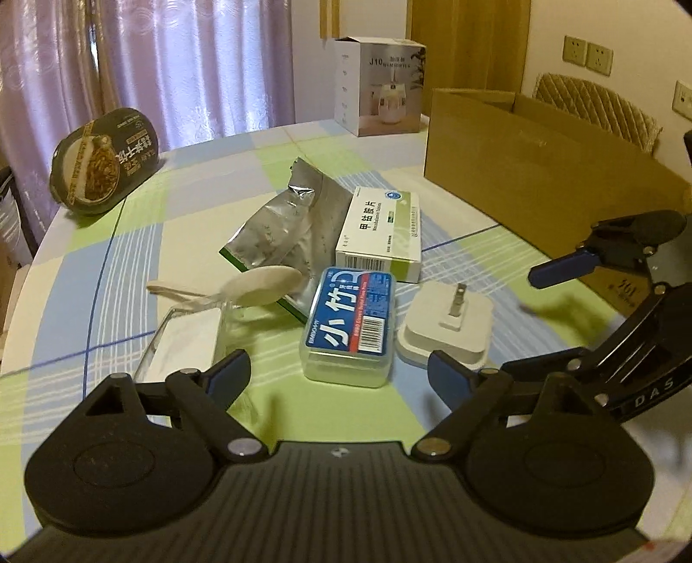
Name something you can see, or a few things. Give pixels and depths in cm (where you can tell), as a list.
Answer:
- white plastic spoon (255,286): 19.8 cm
- blue label (350,323): 19.9 cm
- brown cardboard box (532,169): 27.5 cm
- table (130,243): 31.1 cm
- clear lidded case (186,342)
- white flat plug adapter (448,323): 19.9 cm

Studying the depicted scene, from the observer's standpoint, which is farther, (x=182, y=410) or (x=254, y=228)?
(x=254, y=228)

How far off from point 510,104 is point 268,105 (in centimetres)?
114.3

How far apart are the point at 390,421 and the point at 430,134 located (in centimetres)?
34.9

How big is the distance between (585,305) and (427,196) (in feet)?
0.754

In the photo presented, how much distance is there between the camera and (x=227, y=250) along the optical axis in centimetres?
22.0

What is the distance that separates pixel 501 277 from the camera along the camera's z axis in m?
0.277

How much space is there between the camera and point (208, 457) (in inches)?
2.12

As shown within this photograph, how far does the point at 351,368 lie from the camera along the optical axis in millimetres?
189

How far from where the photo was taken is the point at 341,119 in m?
0.591

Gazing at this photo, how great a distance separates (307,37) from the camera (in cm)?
96.2

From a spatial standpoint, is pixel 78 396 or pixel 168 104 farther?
pixel 168 104

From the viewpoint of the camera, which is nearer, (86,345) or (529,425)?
(529,425)

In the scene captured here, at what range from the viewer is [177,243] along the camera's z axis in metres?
0.310

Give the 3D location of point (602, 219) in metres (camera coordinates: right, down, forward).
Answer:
(0.242, -0.053, 0.224)

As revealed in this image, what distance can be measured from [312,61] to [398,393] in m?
1.197

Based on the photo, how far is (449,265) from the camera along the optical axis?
29.0cm

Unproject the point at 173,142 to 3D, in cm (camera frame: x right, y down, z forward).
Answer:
(-74.5, -59.6, 121.2)
